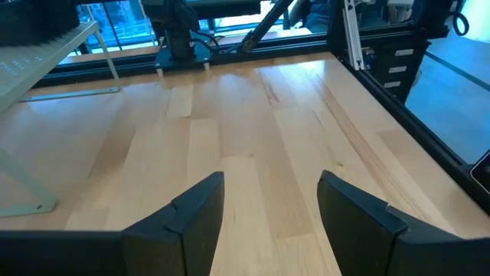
[request] Relative to the gripper, how far over to the left or right is the black basket at pixel column 36, row 20 in inches? Just the number. Use signs: + is left.
[reply] +12.1
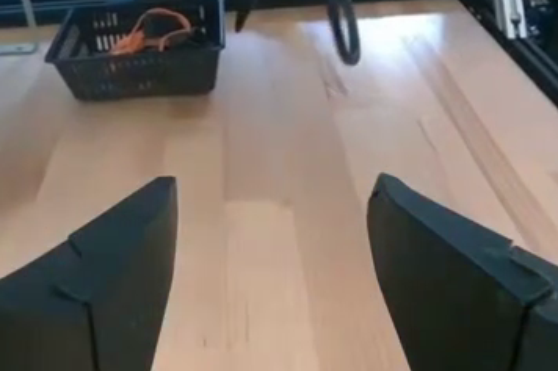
[request] Relative to the gripper, how far over to the left or right is the black basket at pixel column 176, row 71 in inches? Just the number. Positive means left.
[reply] +2.1
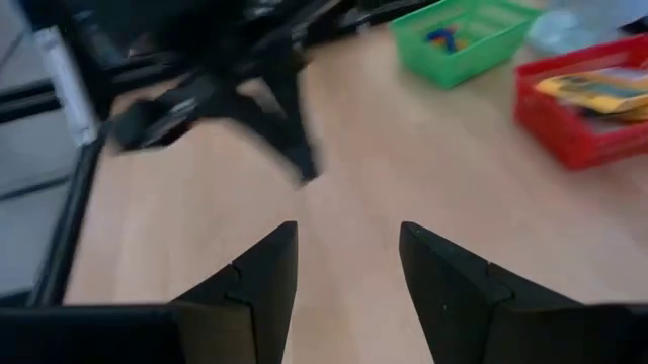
[request] Relative to the gripper, how far over to the left or right is the red basket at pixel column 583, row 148 in inches? Just the number. Use signs: + is left.
[reply] -8.4
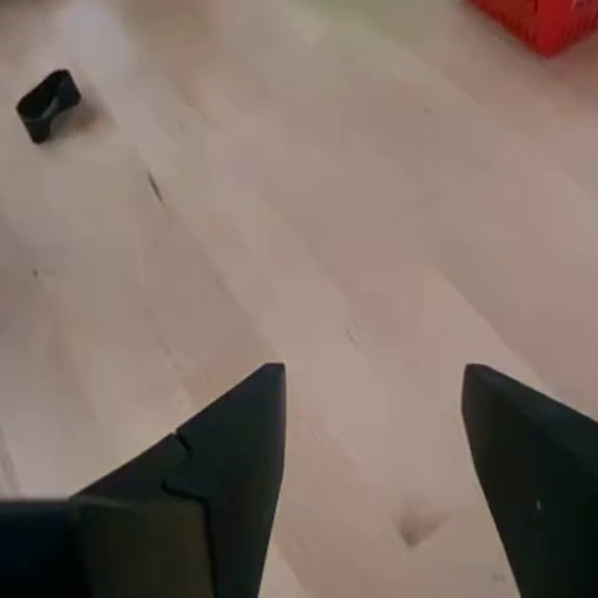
[request] Relative to the gripper, how far over to the left or right is the red basket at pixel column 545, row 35 in inches? Just the number. Count left as positive.
[reply] -4.6
